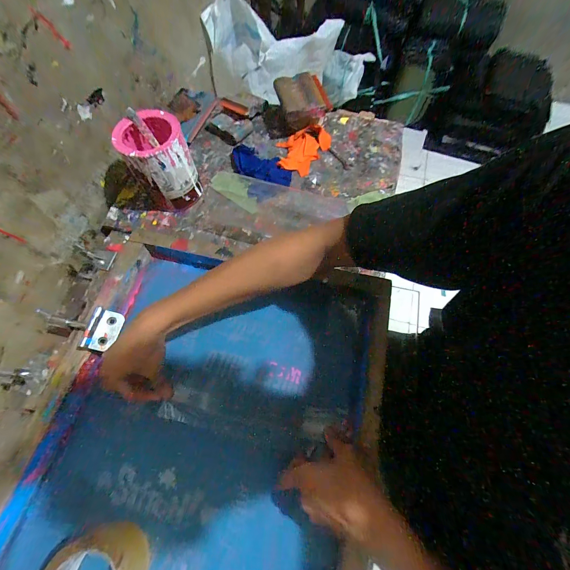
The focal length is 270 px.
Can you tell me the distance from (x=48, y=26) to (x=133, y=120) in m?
0.14

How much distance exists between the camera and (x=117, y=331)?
419 millimetres

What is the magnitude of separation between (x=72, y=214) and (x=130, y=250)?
5.20 inches

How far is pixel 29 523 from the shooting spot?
0.34 m

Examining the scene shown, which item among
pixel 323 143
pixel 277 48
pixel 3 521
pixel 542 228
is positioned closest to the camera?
pixel 542 228

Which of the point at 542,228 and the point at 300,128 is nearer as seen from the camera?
the point at 542,228

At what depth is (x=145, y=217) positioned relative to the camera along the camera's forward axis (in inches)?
21.79

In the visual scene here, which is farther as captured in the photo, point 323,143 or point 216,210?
point 323,143

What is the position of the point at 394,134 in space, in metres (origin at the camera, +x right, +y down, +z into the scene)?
(0.264, -0.363, 0.654)

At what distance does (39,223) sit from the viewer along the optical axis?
17.44 inches

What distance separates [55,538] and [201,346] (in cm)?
28.1

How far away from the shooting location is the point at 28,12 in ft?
1.19

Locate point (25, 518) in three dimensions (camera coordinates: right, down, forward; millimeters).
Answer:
(-321, 289, 337)

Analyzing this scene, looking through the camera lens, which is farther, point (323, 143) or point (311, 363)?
point (323, 143)

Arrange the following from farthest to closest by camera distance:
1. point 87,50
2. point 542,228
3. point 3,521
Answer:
point 87,50
point 3,521
point 542,228

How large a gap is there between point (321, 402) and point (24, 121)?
1.927 feet

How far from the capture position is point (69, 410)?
15.40 inches

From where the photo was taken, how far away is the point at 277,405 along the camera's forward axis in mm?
403

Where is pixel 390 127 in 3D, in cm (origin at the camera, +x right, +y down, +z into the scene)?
(25.6, -38.1, 65.8)

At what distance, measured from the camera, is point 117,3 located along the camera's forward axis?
48.1 centimetres

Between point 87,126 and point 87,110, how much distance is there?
25 millimetres

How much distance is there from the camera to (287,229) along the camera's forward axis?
529mm

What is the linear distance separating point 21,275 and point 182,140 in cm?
34.2
